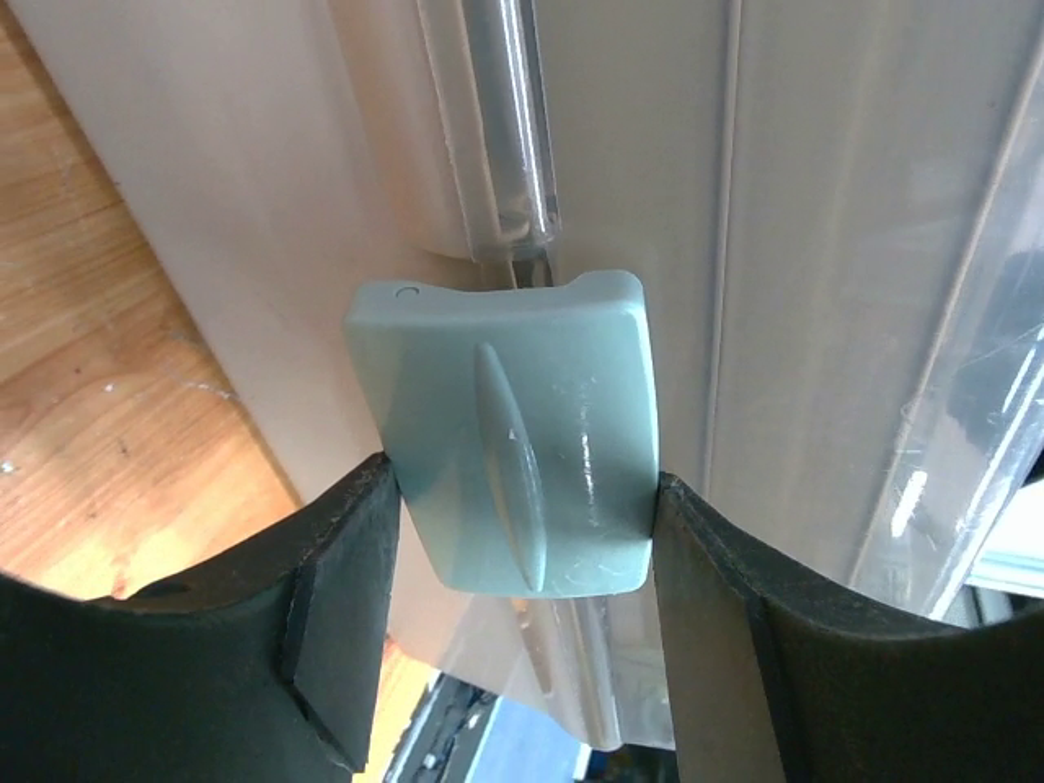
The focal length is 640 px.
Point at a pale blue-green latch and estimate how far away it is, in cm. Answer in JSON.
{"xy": [513, 398], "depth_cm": 11.3}
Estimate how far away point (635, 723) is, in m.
0.270
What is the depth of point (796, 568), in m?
0.087
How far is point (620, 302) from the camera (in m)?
0.103
